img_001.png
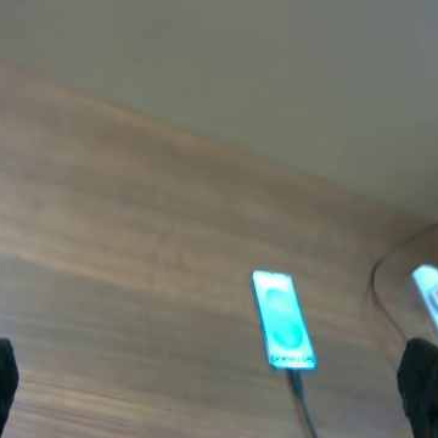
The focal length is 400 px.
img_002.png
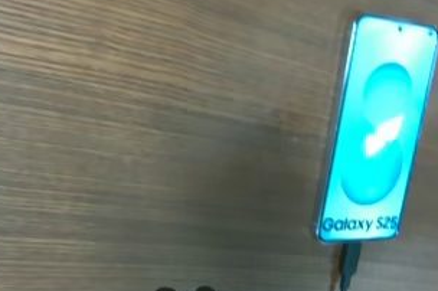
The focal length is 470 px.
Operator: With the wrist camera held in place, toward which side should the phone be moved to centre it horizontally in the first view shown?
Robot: Left
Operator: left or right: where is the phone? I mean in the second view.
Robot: Right
